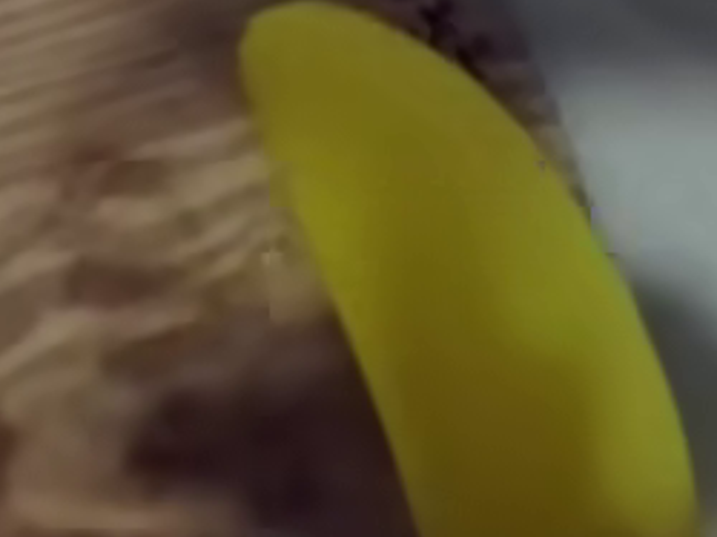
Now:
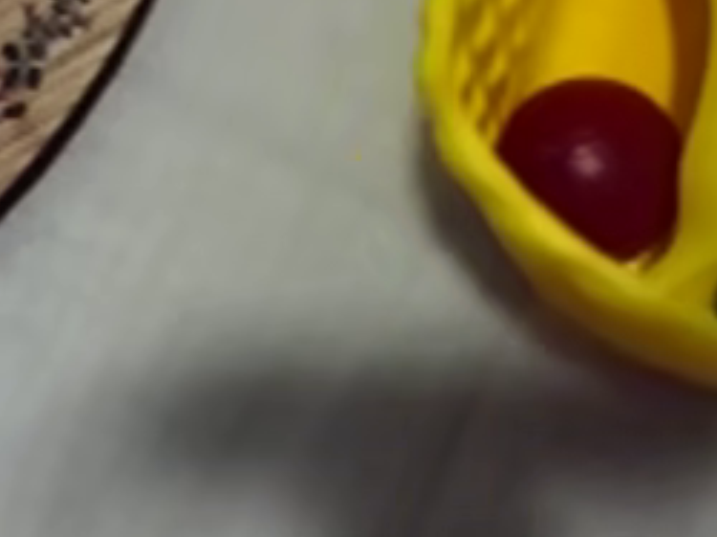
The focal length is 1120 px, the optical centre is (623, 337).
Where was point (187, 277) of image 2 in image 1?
out of view
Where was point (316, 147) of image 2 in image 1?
out of view
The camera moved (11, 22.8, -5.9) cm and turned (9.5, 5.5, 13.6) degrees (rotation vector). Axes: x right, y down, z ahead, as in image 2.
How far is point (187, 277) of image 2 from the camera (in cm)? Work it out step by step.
In image 1: out of view, so can't triangulate
Depth ≈ 27.6 cm
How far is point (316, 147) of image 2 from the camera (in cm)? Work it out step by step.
In image 1: out of view, so can't triangulate
Depth ≈ 28.9 cm
